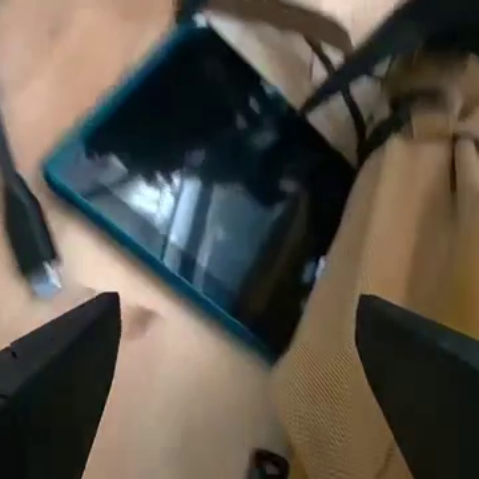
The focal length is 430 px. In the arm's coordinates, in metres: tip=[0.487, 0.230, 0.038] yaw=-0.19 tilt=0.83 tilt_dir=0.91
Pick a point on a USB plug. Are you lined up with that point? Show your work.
USB plug: pixel (29, 246)
Spot straight below the gripper: (166, 337)
Offset right in the image ≈ -0.049 m
Offset up in the image ≈ 0.024 m
Image right, in the arm's axes = (cos(yaw), sin(yaw)) = (cos(-0.19), sin(-0.19)) = (0.982, -0.189)
Image up, in the arm's axes = (-sin(yaw), cos(yaw)) = (0.189, 0.982)
Move = offset right × image right + offset up × image up = -0.049 × (0.982, -0.189) + 0.024 × (0.189, 0.982) = (-0.044, 0.033) m
Goal = tip + move = (0.487, 0.230) + (-0.044, 0.033) = (0.443, 0.263) m
Length of the move = √((-0.044)² + 0.033²) = 0.055 m
Lined up (within 0.02 m)? 0.055 ≥ 0.02, so no
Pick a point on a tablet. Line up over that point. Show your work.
Tablet: pixel (202, 186)
Spot straight below the gripper: (166, 337)
Offset right in the image ≈ 0.012 m
Offset up in the image ≈ 0.060 m
Image right, in the arm's axes = (cos(yaw), sin(yaw)) = (cos(-0.19), sin(-0.19)) = (0.982, -0.189)
Image up, in the arm's axes = (-sin(yaw), cos(yaw)) = (0.189, 0.982)
Move = offset right × image right + offset up × image up = 0.012 × (0.982, -0.189) + 0.060 × (0.189, 0.982) = (0.023, 0.057) m
Goal = tip + move = (0.487, 0.230) + (0.023, 0.057) = (0.510, 0.287) m
Length of the move = √(0.023² + 0.057²) = 0.061 m
Already lined up (within 0.02 m)? 0.061 ≥ 0.02, so no
